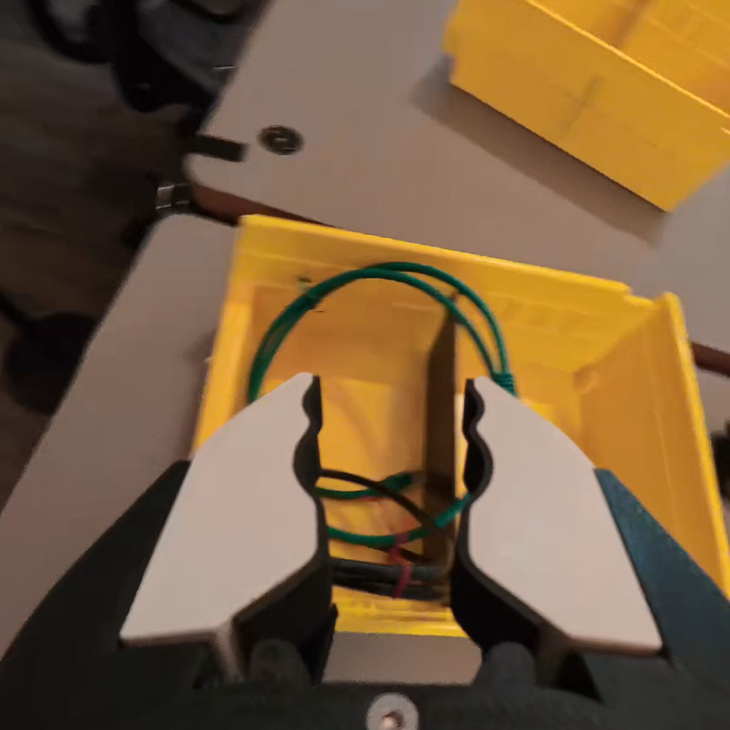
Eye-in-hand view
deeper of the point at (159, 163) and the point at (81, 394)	point at (159, 163)
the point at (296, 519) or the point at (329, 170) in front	point at (296, 519)
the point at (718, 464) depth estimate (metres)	0.357
